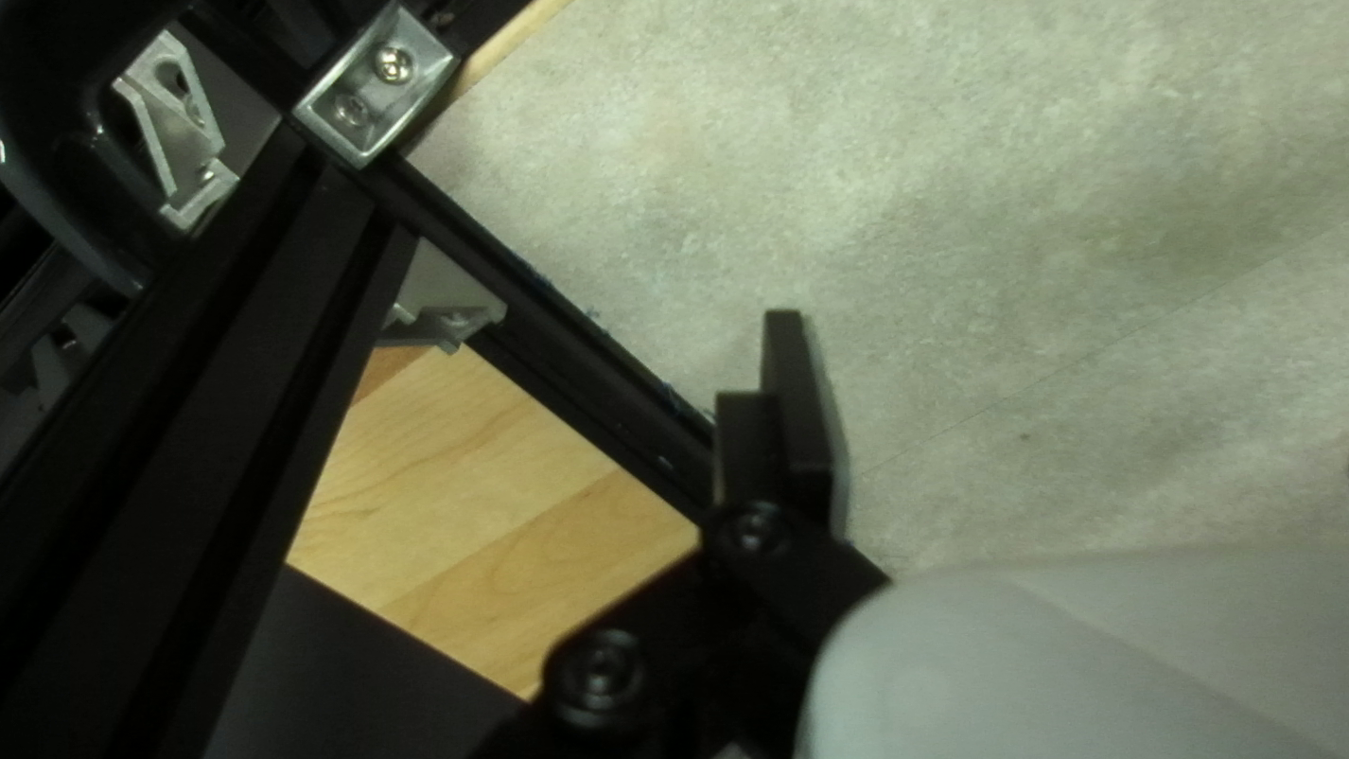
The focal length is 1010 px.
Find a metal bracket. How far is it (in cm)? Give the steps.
Location: (384, 80)
Edge pixels: (325, 142), (429, 30)
Size in pixels = sqrt((429 - 325)^2 + (142 - 30)^2) = 153 px
True size: about 3.4 cm
Distance from the camera = focal length * true size / size in pixels = 1010 * 3.4 / 153 = 22.4 cm
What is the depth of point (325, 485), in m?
0.327
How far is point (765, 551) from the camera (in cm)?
10.3
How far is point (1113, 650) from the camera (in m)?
0.073
